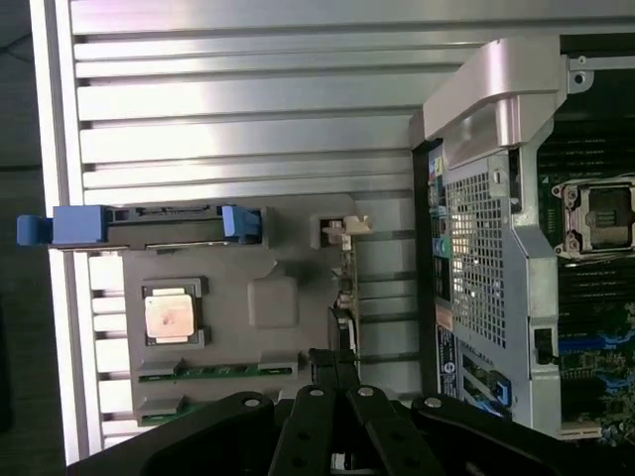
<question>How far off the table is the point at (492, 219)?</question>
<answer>0.13 m</answer>
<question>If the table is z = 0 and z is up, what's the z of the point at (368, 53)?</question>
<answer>0.00 m</answer>
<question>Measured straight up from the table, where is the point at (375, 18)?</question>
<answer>0.00 m</answer>
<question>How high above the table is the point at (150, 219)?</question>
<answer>0.16 m</answer>
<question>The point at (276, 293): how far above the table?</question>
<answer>0.15 m</answer>
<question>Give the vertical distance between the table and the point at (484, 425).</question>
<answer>0.29 m</answer>
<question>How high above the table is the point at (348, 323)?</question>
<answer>0.08 m</answer>
